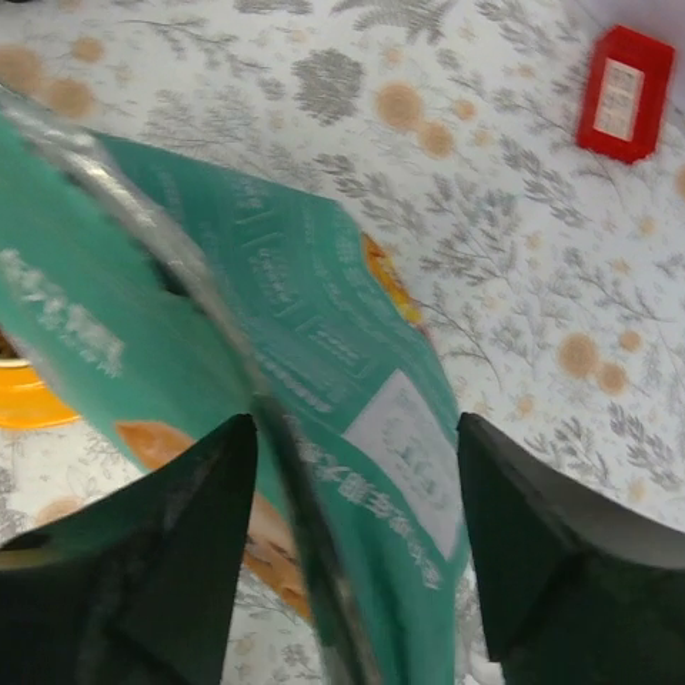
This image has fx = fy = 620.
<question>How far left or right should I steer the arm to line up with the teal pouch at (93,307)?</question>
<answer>Estimate: 6.7 cm to the left.</answer>
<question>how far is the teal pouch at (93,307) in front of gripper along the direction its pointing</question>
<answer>Looks like 2.8 cm.</answer>
